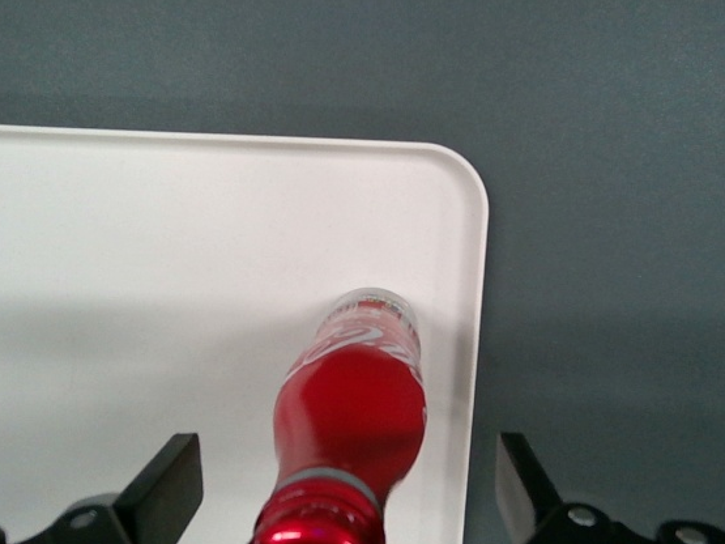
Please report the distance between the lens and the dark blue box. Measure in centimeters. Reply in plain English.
There isn't a dark blue box in this view.
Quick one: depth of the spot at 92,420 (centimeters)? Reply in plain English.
The distance from the camera to the spot at 92,420 is 29.8 centimeters.
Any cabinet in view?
No.
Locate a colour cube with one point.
This image doesn't seem to have a colour cube in it.
